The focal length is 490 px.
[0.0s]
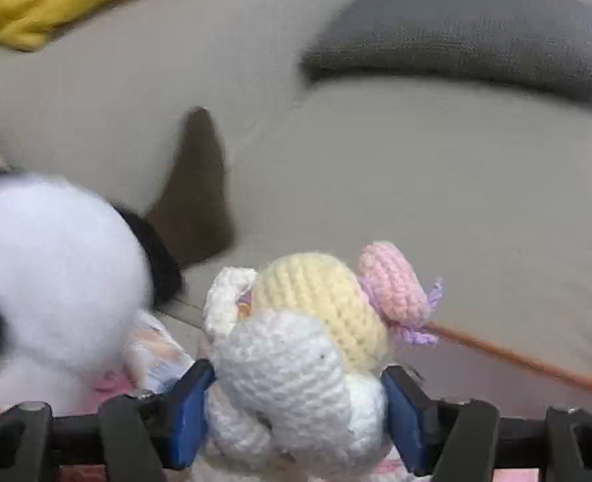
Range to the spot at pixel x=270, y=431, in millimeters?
114 millimeters
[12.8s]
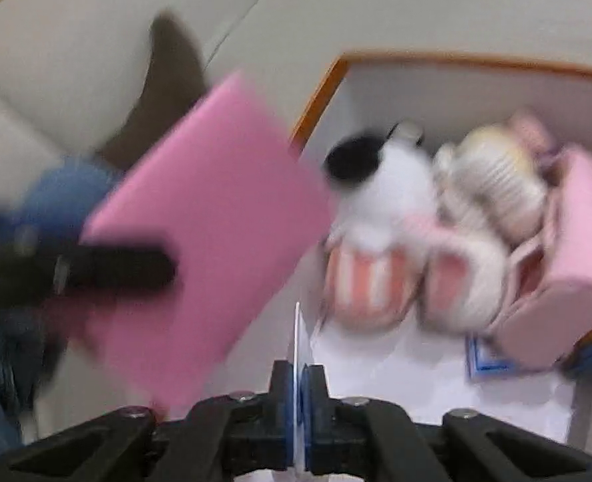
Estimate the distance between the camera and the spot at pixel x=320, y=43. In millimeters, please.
555 millimeters
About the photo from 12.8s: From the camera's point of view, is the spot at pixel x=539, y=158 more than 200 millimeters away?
yes
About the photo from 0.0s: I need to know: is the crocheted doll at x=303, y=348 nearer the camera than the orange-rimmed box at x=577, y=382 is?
yes
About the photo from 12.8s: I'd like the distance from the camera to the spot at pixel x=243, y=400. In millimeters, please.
99 millimeters
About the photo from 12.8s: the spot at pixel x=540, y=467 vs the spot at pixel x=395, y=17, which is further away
the spot at pixel x=395, y=17
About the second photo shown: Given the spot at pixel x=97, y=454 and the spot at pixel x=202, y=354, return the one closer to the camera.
the spot at pixel x=97, y=454
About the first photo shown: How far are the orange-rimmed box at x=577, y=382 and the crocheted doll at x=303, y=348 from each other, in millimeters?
204 millimeters
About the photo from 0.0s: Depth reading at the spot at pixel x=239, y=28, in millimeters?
699 millimeters
